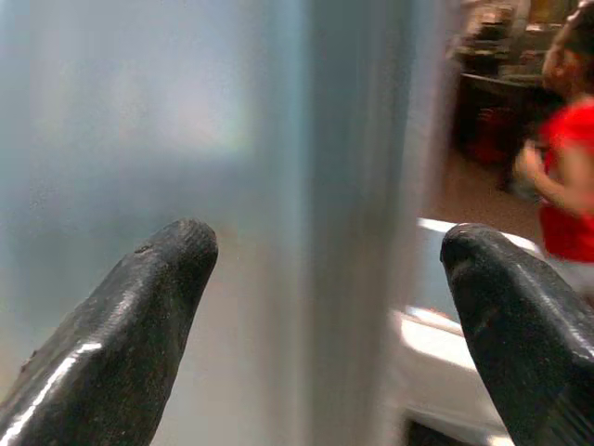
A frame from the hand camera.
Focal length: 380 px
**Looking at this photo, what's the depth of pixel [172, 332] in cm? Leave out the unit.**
7.6

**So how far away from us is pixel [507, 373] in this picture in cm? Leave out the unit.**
6.8

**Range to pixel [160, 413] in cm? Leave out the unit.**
7.6

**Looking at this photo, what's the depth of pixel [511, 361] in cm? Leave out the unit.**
6.8

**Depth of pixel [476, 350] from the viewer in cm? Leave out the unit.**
7.3

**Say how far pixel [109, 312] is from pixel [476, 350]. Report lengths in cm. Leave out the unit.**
6.8

